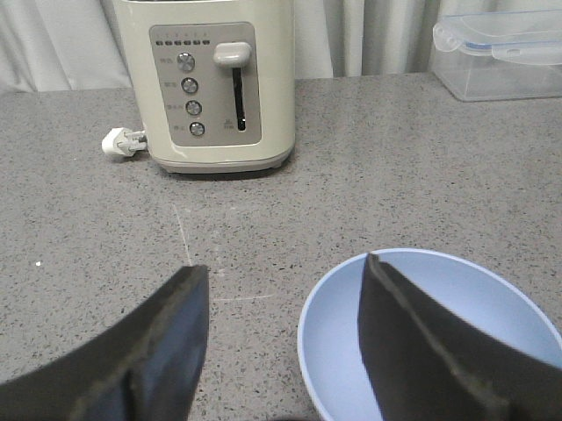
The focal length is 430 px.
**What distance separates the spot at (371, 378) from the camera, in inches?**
I'd say 4.3 inches.

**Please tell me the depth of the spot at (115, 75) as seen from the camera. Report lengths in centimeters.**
Somewhere near 61.7 centimeters.

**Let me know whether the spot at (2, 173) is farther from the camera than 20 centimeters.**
yes

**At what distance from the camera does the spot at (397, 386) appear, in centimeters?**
Estimated at 9.3 centimeters.

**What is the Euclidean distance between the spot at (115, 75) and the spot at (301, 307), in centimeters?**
Approximately 46.9 centimeters.

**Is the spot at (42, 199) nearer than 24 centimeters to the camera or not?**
no

